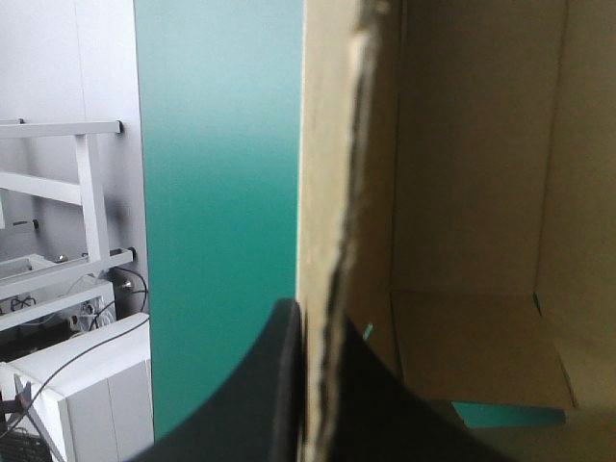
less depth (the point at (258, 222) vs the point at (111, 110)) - The point at (258, 222)
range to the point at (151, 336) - 2.1 feet
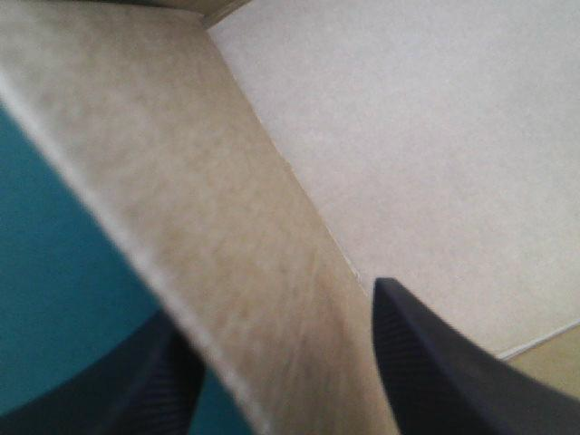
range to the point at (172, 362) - 0.3 feet
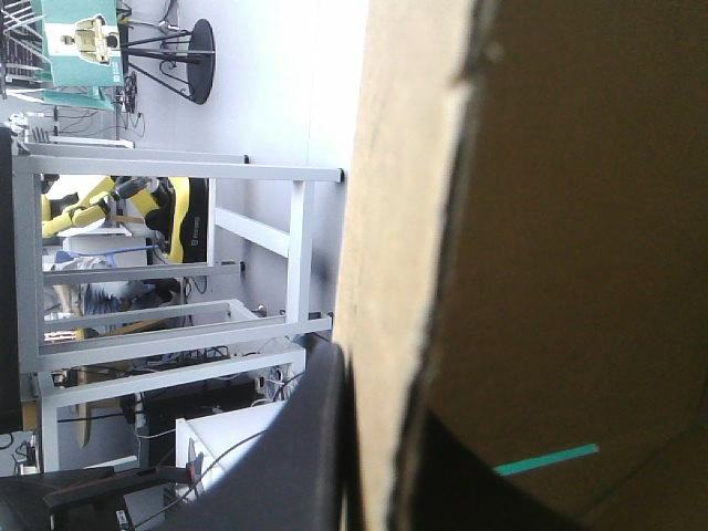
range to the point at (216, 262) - 10.1 feet
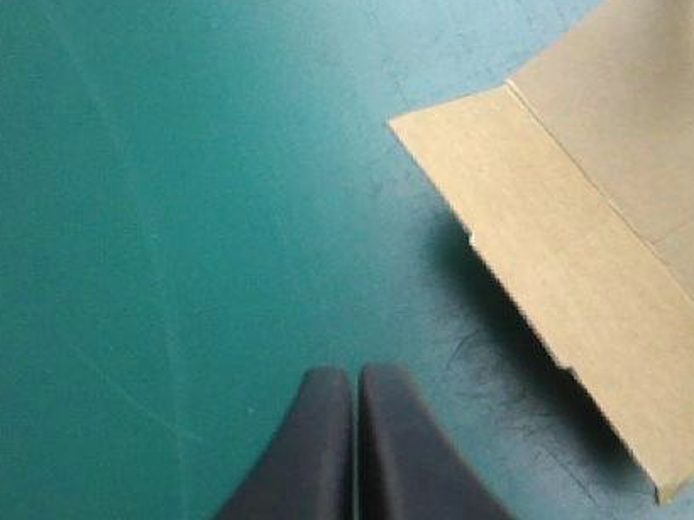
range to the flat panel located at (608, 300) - 1.1 feet
